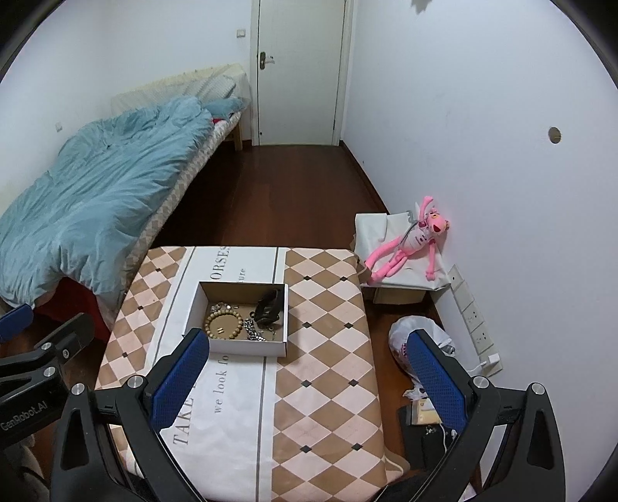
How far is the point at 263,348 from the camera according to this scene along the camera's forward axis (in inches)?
15.11

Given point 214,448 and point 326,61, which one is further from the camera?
point 326,61

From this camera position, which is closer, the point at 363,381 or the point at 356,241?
the point at 363,381

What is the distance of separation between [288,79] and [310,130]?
0.620 meters

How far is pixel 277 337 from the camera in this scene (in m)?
0.443

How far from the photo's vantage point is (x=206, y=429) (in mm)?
305

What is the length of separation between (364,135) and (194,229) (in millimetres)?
1446

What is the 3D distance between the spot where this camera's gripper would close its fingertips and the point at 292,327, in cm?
34.6

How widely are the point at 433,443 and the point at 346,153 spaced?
241.0 cm

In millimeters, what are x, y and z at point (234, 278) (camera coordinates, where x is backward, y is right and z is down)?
(-536, -169, 37)

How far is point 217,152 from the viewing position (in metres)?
2.195

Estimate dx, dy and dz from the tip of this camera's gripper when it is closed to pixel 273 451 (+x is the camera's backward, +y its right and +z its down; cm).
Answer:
(-16.5, -5.5, 26.9)

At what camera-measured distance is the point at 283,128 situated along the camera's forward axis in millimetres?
2203

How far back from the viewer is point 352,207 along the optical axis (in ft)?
5.177

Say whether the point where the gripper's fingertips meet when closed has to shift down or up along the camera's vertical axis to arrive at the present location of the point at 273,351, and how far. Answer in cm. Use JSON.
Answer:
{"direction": "down", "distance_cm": 12.1}

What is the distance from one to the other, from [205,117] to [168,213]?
0.874m

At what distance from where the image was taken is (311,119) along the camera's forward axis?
2142 millimetres

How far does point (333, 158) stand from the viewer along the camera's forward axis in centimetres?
216.7

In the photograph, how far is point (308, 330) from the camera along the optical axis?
459mm

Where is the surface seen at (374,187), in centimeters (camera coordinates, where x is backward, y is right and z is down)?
(-162.2, 48.6, -54.6)

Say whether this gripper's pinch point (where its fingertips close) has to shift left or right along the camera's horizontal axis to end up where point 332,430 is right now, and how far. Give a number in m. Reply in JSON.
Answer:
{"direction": "right", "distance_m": 0.041}

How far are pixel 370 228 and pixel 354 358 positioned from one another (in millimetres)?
774

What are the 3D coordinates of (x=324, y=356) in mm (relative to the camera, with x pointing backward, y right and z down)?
(-422, 32, 175)

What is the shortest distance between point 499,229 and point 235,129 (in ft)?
7.547

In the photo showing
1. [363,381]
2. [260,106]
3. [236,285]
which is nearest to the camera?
[363,381]

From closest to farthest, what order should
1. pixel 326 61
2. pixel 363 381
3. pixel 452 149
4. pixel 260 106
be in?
1. pixel 363 381
2. pixel 452 149
3. pixel 326 61
4. pixel 260 106

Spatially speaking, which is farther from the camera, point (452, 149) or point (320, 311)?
point (452, 149)
